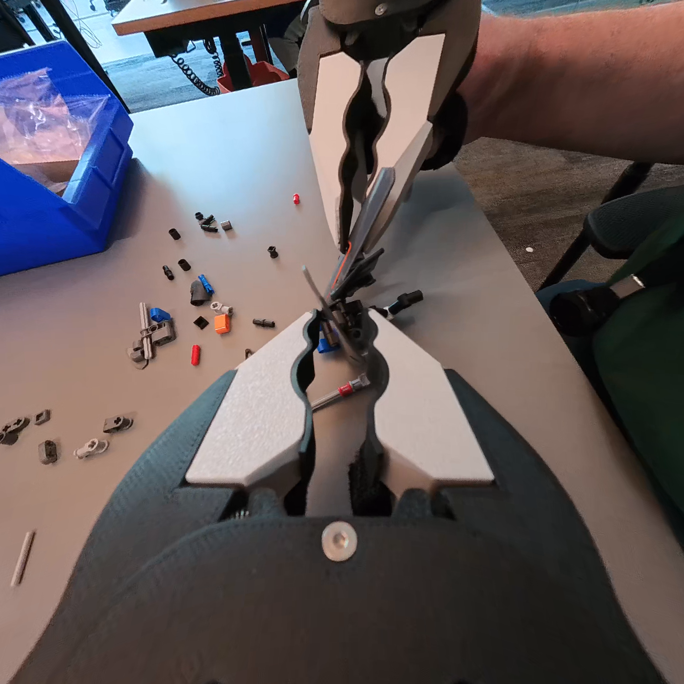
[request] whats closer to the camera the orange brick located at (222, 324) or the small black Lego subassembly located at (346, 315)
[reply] The small black Lego subassembly
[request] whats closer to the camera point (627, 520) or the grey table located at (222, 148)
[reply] Point (627, 520)
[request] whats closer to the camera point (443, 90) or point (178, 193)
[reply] Point (443, 90)
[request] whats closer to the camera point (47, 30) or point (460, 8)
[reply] Point (460, 8)
